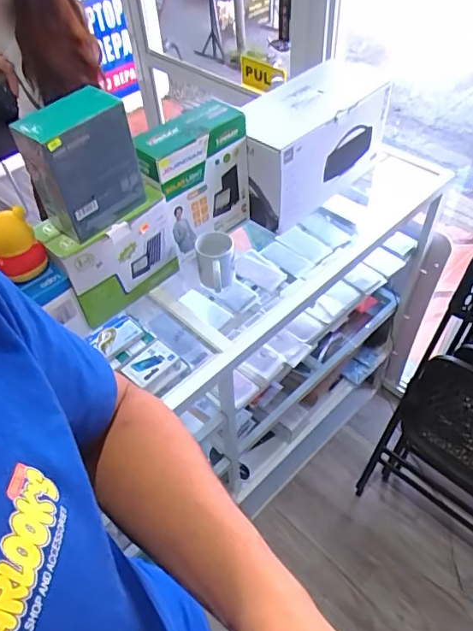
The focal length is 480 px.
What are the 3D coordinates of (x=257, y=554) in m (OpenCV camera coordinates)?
(0.011, 0.129, 0.259)

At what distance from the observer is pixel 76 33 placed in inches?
59.29

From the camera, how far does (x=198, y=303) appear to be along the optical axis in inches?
51.97

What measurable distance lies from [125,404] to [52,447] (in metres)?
0.140

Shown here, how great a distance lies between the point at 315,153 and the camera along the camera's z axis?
41.14 inches

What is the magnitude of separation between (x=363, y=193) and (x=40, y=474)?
1.390 metres

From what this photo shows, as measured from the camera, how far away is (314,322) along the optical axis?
4.173ft

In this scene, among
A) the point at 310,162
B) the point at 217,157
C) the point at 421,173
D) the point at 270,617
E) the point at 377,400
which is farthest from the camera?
the point at 377,400

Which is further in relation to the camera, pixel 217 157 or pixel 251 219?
pixel 251 219

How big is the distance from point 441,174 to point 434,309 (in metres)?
1.161

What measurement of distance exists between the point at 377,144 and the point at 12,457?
1.230 metres

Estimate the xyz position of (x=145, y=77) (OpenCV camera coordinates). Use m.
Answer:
(-0.326, -0.855, 1.741)

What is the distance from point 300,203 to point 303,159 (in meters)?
0.119

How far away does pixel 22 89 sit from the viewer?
1656 millimetres

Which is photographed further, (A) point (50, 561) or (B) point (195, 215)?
(B) point (195, 215)

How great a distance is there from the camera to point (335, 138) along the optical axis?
3.512 feet

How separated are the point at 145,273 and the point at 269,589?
0.785 metres

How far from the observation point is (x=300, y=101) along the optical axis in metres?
1.049

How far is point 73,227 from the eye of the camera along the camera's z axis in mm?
803

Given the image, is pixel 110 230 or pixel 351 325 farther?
pixel 351 325

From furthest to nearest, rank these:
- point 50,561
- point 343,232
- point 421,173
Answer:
point 343,232 > point 421,173 > point 50,561

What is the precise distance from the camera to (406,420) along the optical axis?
4.976 ft

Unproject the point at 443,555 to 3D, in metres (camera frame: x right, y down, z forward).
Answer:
(0.704, 0.816, 1.641)
